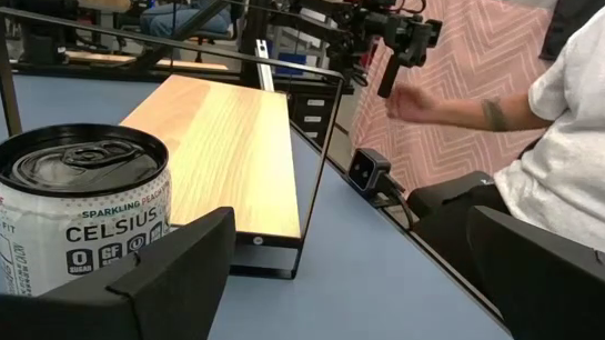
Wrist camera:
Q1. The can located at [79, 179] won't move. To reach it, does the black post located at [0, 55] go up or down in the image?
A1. down

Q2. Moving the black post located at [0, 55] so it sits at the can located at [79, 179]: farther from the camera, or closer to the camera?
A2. closer

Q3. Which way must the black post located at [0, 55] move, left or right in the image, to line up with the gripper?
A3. right

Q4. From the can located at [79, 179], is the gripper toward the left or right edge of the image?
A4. right

